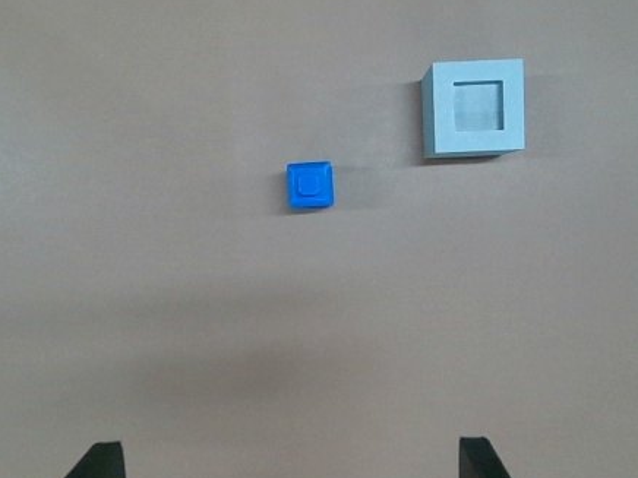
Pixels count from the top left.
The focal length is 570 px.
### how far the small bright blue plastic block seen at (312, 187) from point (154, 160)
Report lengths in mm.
Approx. 204 mm.

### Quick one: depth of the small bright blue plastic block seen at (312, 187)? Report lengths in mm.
Approx. 579 mm.

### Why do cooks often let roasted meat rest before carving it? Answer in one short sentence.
Resting helps the meat keep more of its juices when it is cut.

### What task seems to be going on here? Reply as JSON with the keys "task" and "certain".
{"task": "possibly picking up or moving a block", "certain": false}

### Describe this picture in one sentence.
A small bright blue block and a larger light blue block with a square recess sit on a plain greyish surface, with two dark gripper tips at the bottom edge.

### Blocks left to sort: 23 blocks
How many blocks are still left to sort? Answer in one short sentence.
There are 23 blocks left to sort.

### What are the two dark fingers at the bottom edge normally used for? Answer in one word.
Gripping

